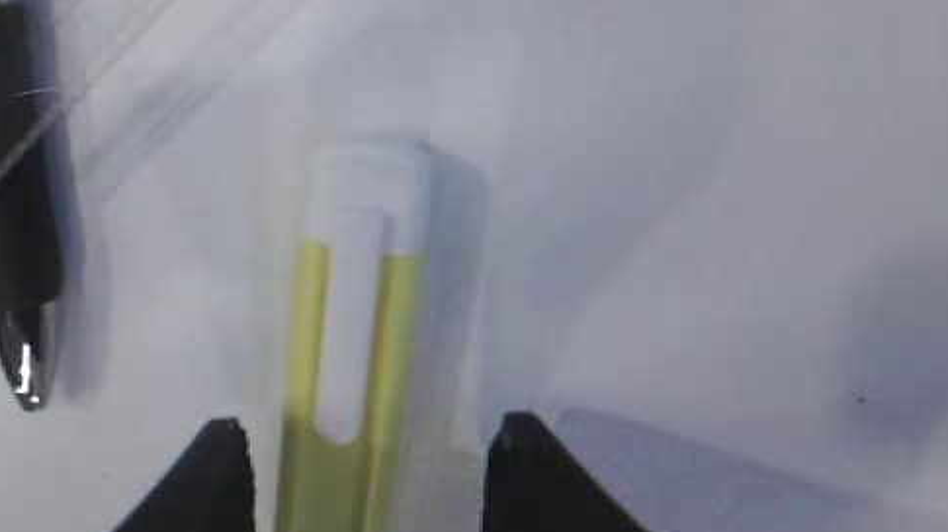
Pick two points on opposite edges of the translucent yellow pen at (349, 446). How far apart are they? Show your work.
Real span: about 1.5 cm
Edges: (283, 440), (397, 452)
Span in pixels = sqrt((397 - 283)^2 + (452 - 440)^2) = 115 px
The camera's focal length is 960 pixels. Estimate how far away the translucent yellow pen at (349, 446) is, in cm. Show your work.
Depth = focal length * real span / span in pixels = 960 * 1.5 / 115 = 12.5 cm
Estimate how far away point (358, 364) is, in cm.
11.6
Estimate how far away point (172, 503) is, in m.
0.093
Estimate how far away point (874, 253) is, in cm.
11.5
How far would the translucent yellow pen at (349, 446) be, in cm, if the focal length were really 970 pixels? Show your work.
Depth = focal length * real span / span in pixels = 970 * 1.5 / 115 = 12.7 cm
